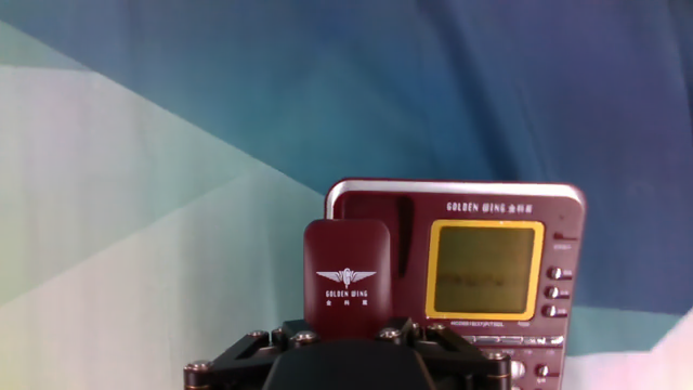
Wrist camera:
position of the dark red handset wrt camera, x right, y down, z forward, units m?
(0.003, 0.017, 0.173)

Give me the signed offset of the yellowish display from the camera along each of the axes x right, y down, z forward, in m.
(0.086, 0.036, 0.315)

